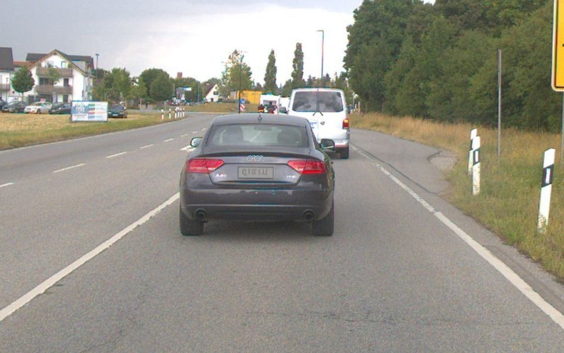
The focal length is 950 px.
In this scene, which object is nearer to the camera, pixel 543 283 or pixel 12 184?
pixel 543 283

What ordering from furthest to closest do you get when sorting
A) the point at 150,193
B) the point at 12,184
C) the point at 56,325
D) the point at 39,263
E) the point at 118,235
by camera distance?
the point at 12,184 > the point at 150,193 > the point at 118,235 > the point at 39,263 > the point at 56,325

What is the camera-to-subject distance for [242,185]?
10362mm

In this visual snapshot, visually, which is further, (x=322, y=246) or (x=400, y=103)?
(x=400, y=103)

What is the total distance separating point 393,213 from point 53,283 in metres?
6.50

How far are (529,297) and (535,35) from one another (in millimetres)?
39332

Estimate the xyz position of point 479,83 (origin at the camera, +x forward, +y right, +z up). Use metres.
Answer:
(52.27, 11.03, 4.92)

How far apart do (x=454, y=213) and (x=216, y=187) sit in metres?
4.78

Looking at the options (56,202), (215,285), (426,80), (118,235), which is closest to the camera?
(215,285)

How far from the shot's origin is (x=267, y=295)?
7922 millimetres

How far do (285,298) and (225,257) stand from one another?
2174mm

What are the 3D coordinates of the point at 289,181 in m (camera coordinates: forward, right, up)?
(10.39, 0.09, -0.05)

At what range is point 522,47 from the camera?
4592 centimetres

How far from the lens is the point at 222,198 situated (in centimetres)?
1034

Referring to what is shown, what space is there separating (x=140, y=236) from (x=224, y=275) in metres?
2.64

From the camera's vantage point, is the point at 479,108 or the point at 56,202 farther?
the point at 479,108

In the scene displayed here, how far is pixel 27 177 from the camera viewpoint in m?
20.3

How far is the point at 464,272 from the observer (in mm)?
8953

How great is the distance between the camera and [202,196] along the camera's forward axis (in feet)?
34.1

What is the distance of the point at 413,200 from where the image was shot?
15.7 m

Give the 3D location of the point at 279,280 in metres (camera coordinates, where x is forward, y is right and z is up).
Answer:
(8.49, -0.01, -0.87)

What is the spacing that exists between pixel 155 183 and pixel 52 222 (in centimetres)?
595

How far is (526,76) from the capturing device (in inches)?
1756
